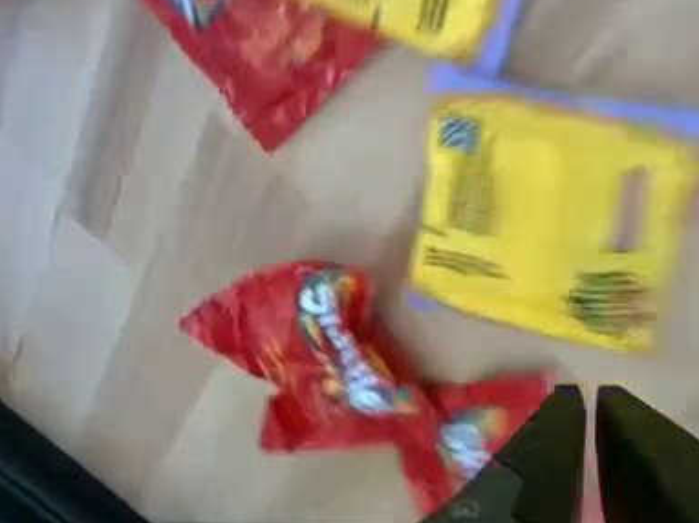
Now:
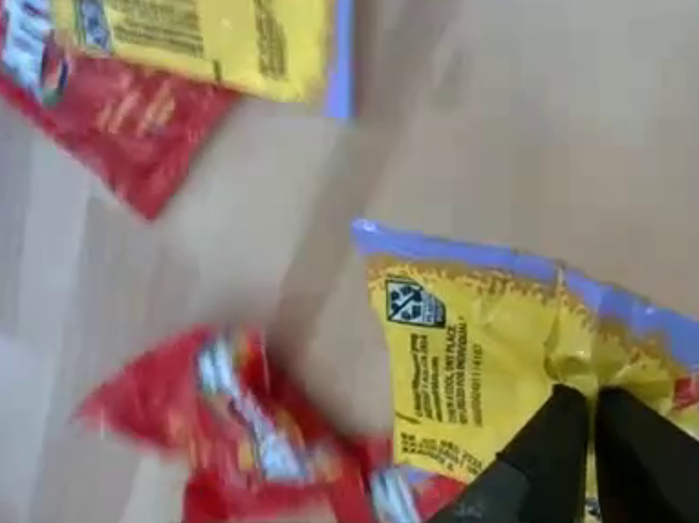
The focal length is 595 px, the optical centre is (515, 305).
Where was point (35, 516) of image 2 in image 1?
[96, 408]
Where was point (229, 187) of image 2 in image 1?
[358, 130]
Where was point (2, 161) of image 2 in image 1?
[128, 68]
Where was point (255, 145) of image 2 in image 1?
[393, 94]
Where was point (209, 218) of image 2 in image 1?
[331, 156]
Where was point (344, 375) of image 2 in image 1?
[437, 326]
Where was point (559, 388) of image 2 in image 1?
on the gripper
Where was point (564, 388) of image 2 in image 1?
on the gripper
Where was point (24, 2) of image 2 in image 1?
out of view
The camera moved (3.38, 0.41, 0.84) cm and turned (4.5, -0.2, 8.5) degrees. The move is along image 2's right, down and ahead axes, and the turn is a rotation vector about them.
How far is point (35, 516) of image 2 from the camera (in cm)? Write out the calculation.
Match in image 1: (96, 408)
Lens distortion: too large to triangulate
Depth by eye ~ 29.2 cm
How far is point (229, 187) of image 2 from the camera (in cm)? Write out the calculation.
Match in image 1: (358, 130)
Lens distortion: small
Corrected for the turn = (358, 130) rotated by (-4.5, 0.2, -8.5) degrees = (343, 204)
Disparity in x = 343 - 229 = 114 px
Pixels from centre = 343 - 515 = -172 px
Depth = (focal length * move right - pixels from centre * move ahead) / disparity = (595 * 3.38 - (-172) * 0.84) / 114 = (2011.1 - (-144.48)) / 114 = 2155.58 / 114 = 18.9 cm
